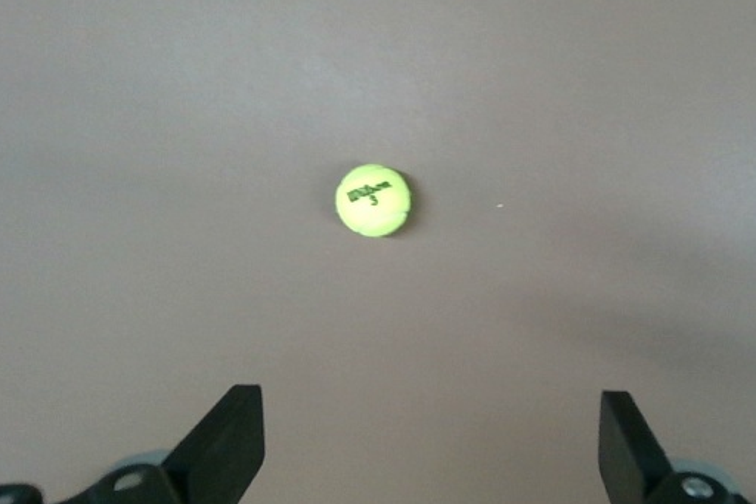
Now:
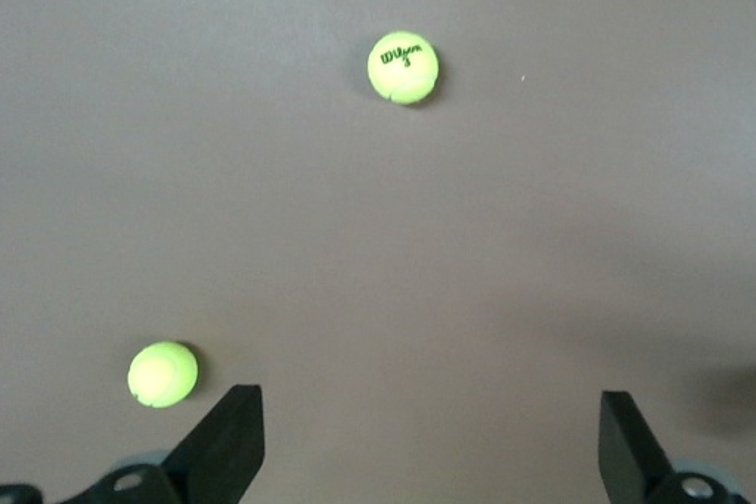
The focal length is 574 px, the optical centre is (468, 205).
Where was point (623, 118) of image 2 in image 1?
[605, 248]
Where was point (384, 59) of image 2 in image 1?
[351, 197]
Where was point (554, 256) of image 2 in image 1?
[533, 391]
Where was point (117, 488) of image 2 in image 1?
on the gripper
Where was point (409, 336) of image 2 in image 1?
[380, 472]
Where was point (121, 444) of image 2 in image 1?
out of view
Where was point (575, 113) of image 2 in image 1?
[553, 242]
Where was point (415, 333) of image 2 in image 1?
[386, 468]
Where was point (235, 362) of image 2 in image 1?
hidden
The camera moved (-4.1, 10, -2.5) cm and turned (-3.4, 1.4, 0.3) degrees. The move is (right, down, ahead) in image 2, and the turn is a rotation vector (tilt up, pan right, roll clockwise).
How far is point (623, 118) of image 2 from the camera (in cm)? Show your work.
Same point in image 1: (605, 248)
Lens distortion: small
With the camera's turn undone = (605, 248) rotated by (3.4, -1.4, -0.3) degrees = (590, 213)
Disparity in y = 213 - 118 = 95 px
Pixels from centre = 213 - 205 = 8 px
Depth = (focal length · move down - pixels from centre · move ahead) / disparity = (574 · 10 - 8 · (-2.5)) / 95 = (5740 - (-20)) / 95 = 5760 / 95 = 60.6 cm
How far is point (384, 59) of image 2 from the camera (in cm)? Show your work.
Same point in image 1: (351, 197)
Lens distortion: small
With the camera's turn undone = (351, 197) rotated by (3.4, -1.4, -0.3) degrees = (336, 163)
Disparity in y = 163 - 59 = 104 px
Pixels from centre = 163 - 205 = -42 px
Depth = (focal length · move down - pixels from centre · move ahead) / disparity = (574 · 10 - (-42) · (-2.5)) / 104 = (5740 - 105) / 104 = 5635 / 104 = 54.2 cm
